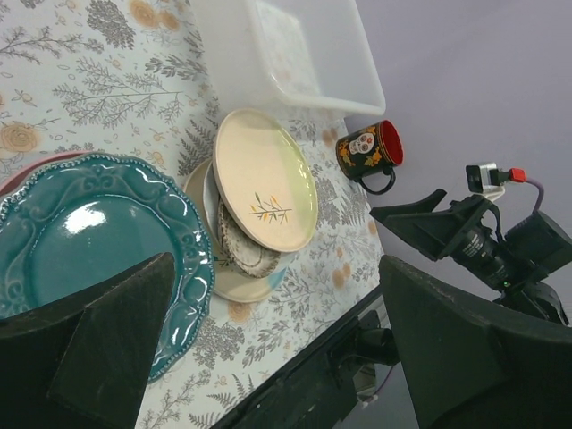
Prompt: How far in front of the tool tip does the glossy cream round ceramic plate located at (x=263, y=174) sit along the gripper's pointing direction, ignoring sideways offset?
Response: 0.274 m

Prompt: How deep is the teal plate located at (x=92, y=214) relative to the fingertips, in the gripper's pointing direction?
Response: 0.113 m

Prompt: Which way should I jog the tool to line it up with the glossy cream round ceramic plate located at (x=263, y=174), left or right?
Response: left

Prompt: How far do I shift left or right to line up with the teal plate located at (x=92, y=214)?
Response: 0.161 m left

